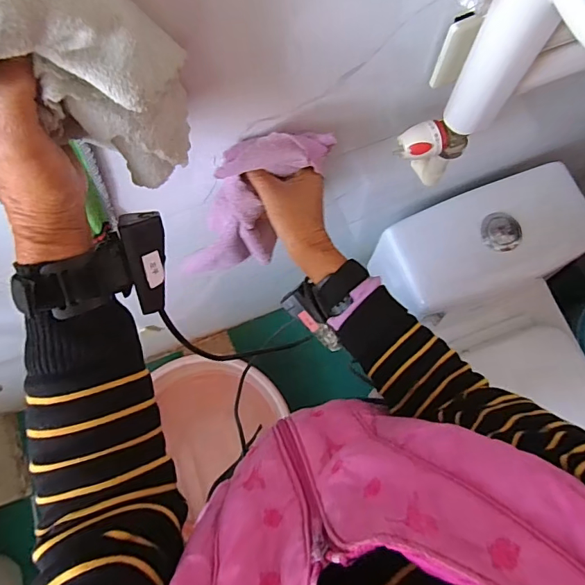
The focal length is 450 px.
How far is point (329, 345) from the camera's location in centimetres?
45.9

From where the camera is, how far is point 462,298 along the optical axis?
0.965m

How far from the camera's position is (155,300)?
1.094ft

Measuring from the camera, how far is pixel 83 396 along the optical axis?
12.05 inches

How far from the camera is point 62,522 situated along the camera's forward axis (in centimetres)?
30.1

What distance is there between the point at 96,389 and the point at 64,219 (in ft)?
0.372

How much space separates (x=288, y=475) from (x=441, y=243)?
2.415 ft

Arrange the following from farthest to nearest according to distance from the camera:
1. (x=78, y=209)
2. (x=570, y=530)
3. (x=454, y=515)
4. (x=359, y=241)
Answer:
1. (x=359, y=241)
2. (x=78, y=209)
3. (x=454, y=515)
4. (x=570, y=530)

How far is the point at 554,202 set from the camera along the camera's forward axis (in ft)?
2.597

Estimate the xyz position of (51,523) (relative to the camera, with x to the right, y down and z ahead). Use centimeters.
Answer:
(-14.3, 13.3, 30.1)

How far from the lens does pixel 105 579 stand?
0.916 feet

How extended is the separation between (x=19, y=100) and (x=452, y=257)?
0.879m

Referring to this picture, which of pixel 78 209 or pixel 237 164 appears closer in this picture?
pixel 78 209

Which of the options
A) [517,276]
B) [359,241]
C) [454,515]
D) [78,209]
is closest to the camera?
[454,515]

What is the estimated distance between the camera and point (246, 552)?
267 millimetres

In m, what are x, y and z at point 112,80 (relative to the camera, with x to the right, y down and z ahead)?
(-0.089, -0.107, 0.213)

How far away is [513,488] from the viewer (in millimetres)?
217

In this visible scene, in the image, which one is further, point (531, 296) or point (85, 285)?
point (531, 296)

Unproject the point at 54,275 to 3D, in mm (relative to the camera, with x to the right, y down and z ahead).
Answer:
(-140, -13, 275)

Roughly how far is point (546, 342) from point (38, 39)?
1.013 metres

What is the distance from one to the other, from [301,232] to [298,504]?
223 millimetres

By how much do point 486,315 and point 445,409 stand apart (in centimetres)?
66.1

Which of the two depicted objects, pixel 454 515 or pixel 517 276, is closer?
pixel 454 515
